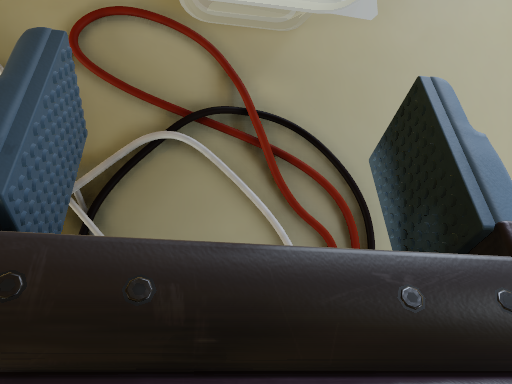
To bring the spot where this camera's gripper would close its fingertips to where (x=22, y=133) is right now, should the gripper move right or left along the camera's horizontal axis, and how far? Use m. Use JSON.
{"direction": "left", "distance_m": 0.043}

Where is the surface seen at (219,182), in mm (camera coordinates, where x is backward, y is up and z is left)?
(-199, 4, 17)

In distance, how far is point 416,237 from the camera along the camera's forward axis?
11.5 cm

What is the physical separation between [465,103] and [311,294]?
202mm

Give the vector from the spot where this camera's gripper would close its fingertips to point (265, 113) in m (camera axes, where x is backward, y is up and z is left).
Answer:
(-0.076, 0.012, -0.008)

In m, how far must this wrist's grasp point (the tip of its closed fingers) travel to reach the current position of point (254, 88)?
0.08

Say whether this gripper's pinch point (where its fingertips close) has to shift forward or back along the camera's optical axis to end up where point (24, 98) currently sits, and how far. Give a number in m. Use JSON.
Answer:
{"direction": "back", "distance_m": 0.039}

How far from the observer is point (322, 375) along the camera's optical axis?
0.201ft

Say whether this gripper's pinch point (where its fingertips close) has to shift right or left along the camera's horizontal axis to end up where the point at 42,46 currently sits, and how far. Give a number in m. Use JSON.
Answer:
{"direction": "left", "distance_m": 0.047}

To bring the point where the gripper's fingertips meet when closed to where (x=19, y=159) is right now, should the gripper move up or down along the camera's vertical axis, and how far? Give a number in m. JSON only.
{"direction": "down", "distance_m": 0.020}

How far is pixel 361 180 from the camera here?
21.1 cm

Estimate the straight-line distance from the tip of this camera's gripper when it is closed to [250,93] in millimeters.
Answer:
83

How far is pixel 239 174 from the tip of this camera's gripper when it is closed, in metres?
0.07

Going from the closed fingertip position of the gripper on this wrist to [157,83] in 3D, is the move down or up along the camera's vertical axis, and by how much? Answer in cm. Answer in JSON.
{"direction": "up", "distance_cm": 2.6}

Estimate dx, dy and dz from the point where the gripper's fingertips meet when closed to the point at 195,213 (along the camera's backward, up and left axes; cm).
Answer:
(-6.6, -3.6, 2.4)

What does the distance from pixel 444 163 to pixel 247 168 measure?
109 mm

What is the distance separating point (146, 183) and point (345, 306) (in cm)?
14.4

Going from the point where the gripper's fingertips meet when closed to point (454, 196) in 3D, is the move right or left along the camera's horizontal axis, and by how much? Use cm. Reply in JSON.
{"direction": "right", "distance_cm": 5.1}

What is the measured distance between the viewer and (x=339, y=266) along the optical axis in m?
0.07

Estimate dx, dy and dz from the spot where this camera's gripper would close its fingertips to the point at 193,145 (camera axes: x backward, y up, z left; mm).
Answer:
(-65, -5, 25)
